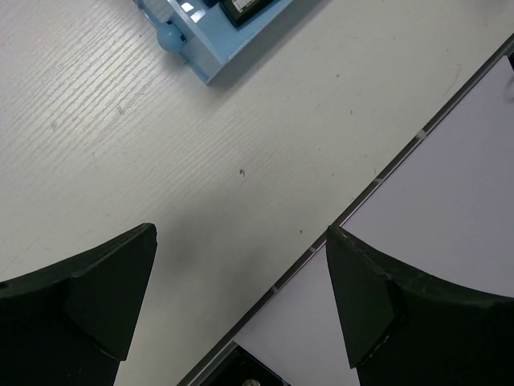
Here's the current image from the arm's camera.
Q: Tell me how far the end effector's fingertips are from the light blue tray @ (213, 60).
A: Around 107 millimeters.
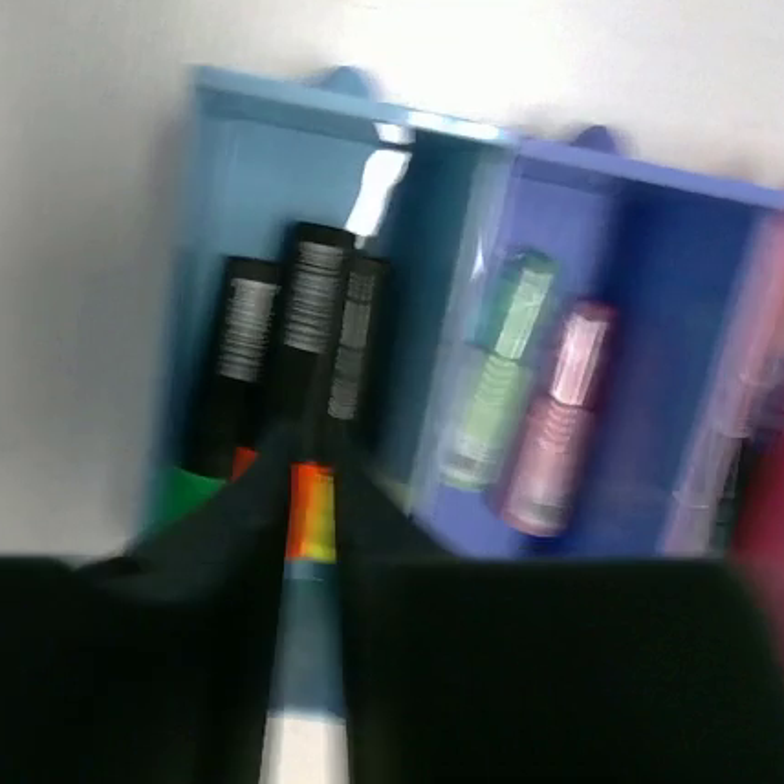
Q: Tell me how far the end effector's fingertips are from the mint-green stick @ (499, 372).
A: Around 110 millimeters.
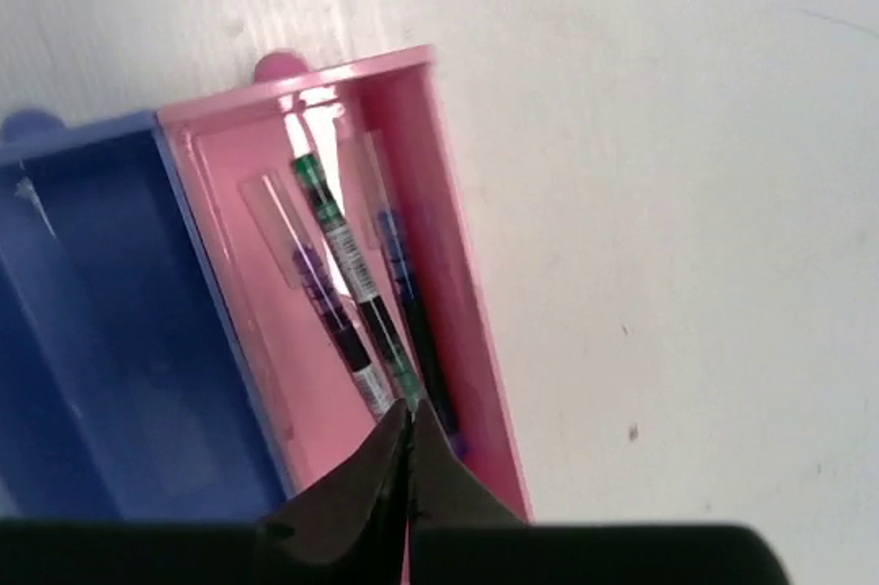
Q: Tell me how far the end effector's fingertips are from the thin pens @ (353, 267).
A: Around 110 millimeters.
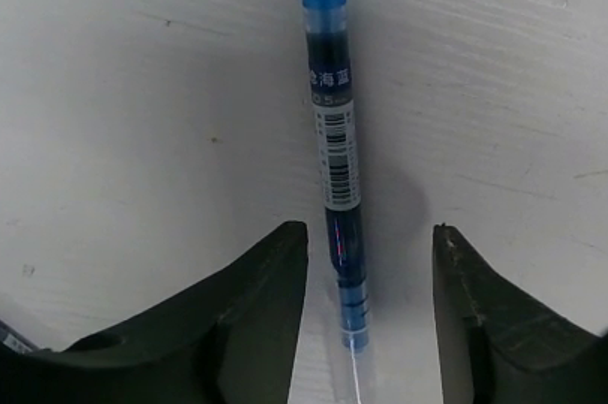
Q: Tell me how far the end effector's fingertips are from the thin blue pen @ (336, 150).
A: Around 23 millimeters.
